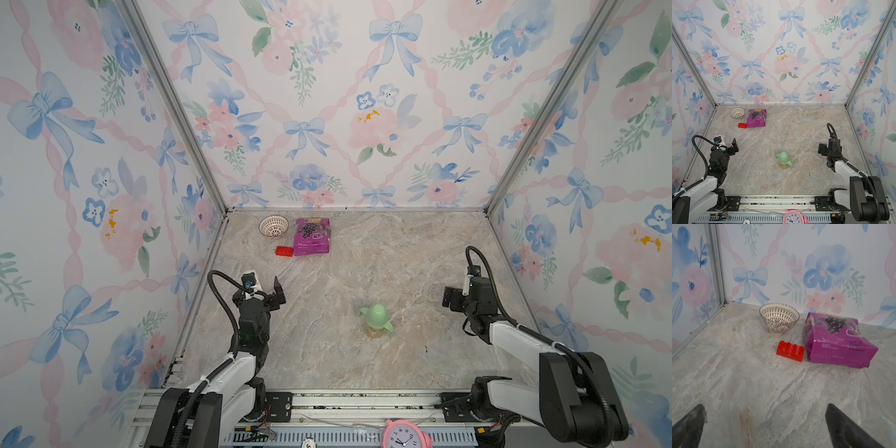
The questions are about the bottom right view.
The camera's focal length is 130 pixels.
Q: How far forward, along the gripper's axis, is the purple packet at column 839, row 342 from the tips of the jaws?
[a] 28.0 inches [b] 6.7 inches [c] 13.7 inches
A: b
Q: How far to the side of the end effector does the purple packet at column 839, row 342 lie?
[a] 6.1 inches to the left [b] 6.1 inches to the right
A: b
